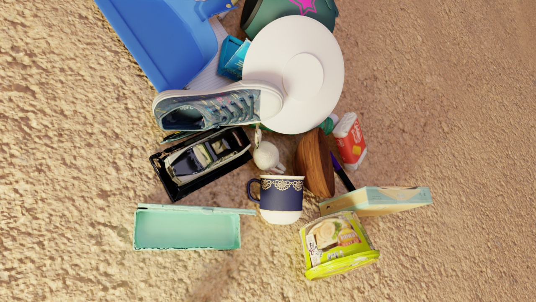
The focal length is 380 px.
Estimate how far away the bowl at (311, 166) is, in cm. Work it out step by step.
Edge pixels: (316, 127), (329, 198)
Actual span parallel to the image plane ≈ 15.0 cm
Span in pixels = √((329 - 316)² + (198 - 127)²) = 72 px
Distance = focal length × actual span / span in pixels = 380 × 15.0 / 72 = 79.2 cm
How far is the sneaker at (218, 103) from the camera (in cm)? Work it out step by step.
Edge pixels: (154, 114), (283, 97)
Actual span parallel to the image plane ≈ 22.9 cm
Span in pixels = √((283 - 154)² + (114 - 97)²) = 130 px
Distance = focal length × actual span / span in pixels = 380 × 22.9 / 130 = 66.9 cm
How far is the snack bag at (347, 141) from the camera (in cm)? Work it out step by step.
Edge pixels: (342, 117), (357, 168)
Actual span parallel to the image plane ≈ 12.2 cm
Span in pixels = √((357 - 342)² + (168 - 117)²) = 53 px
Distance = focal length × actual span / span in pixels = 380 × 12.2 / 53 = 87.5 cm
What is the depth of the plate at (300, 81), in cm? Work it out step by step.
Edge pixels: (293, 15), (293, 134)
Actual span parallel to the image plane ≈ 23.0 cm
Span in pixels = 134 - 15 = 119 px
Distance = focal length × actual span / span in pixels = 380 × 23.0 / 119 = 73.4 cm
